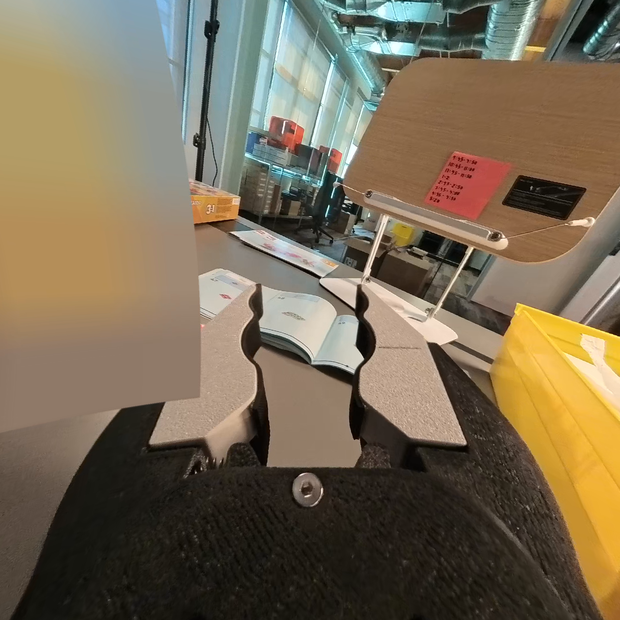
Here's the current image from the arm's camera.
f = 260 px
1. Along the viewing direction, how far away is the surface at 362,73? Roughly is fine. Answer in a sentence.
The depth is 4.7m.
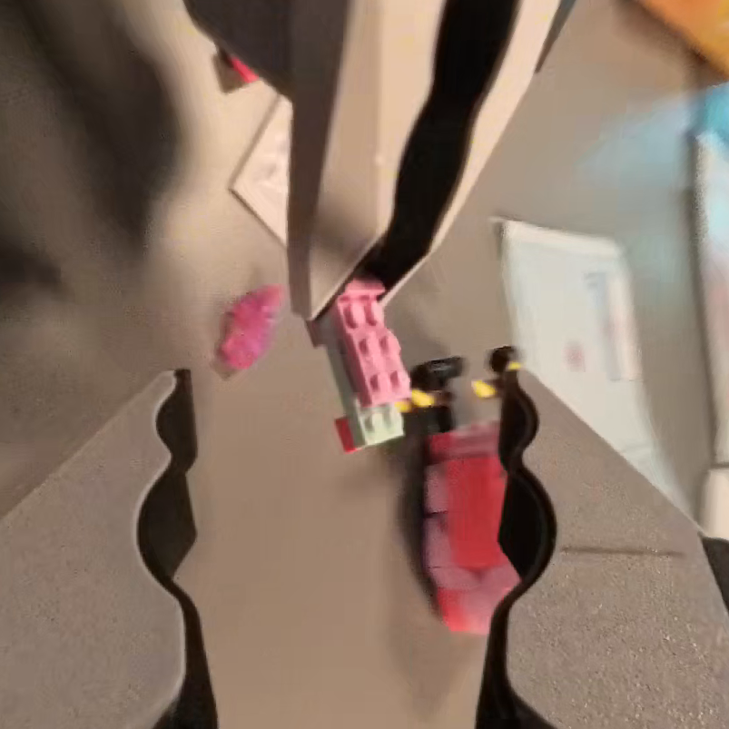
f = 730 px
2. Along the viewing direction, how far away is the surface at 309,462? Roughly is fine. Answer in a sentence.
The depth is 0.2m.
